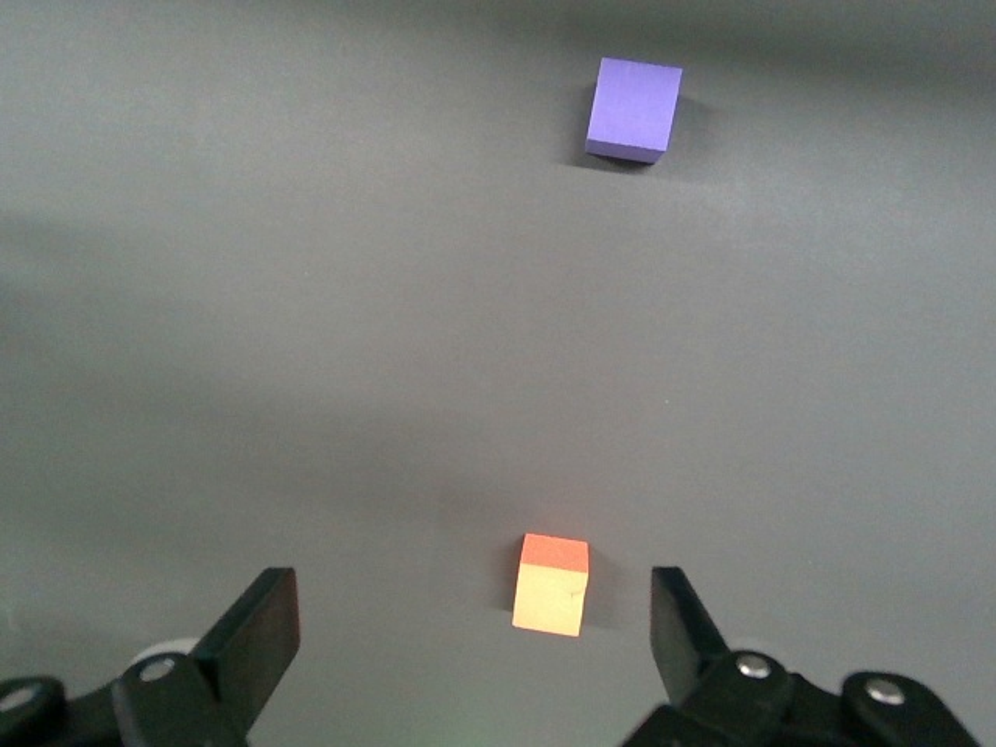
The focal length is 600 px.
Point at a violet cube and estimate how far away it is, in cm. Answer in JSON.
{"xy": [634, 105], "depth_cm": 44.8}
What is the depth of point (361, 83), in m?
0.525
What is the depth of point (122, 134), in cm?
55.7
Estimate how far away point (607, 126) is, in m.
0.453
